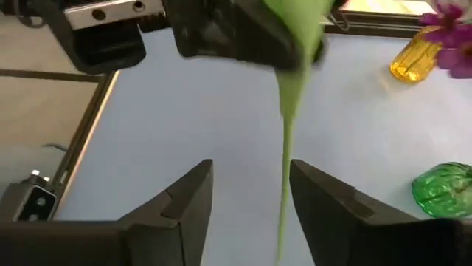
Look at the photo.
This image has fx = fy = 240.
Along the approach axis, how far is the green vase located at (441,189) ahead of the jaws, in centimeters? Around 14.9 cm
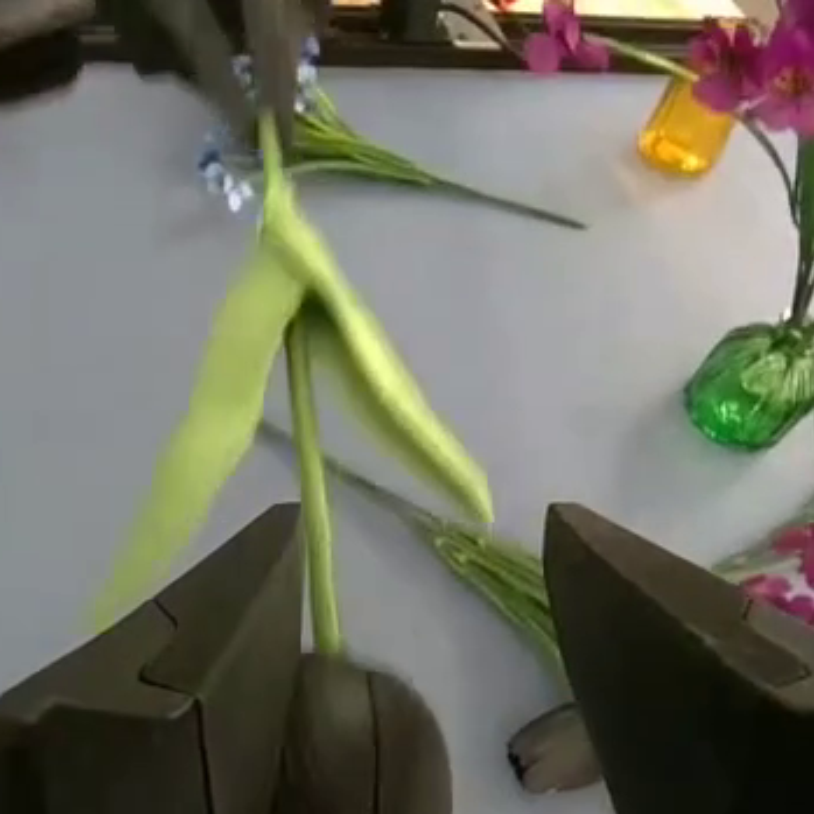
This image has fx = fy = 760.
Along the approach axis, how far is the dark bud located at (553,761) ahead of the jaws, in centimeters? Around 14.6 cm
